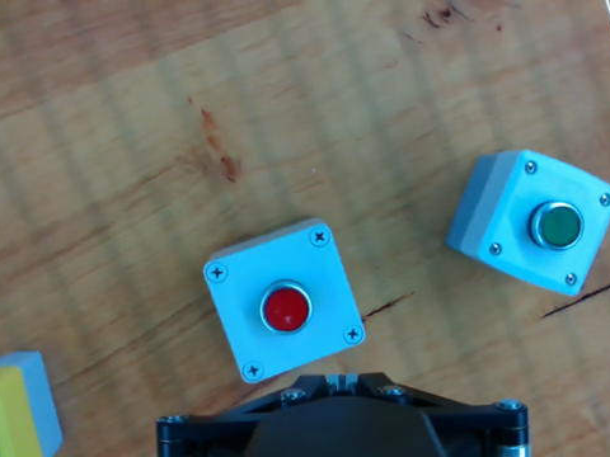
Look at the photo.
In terms of distance from the camera, by what margin does the surface at (132, 310) exceed the surface at (263, 273) (centimetres)?
8.2 centimeters
How long would a straight line from the surface at (431, 277) to the surface at (263, 273) be (centimetres)?
14.9 centimeters
what is distance of the surface at (431, 277) to the camera
Report lengths in centimetres.
41.6 centimeters
Can you tell how far the surface at (198, 173) is from the camera (centimetres)?
39.9 centimeters
So how far away from us is the surface at (74, 28) in this picture (centimetres)?
38.6 centimeters
Estimate how far from the lens the surface at (264, 20) is. Report lengths in centimetres.
39.2 centimeters
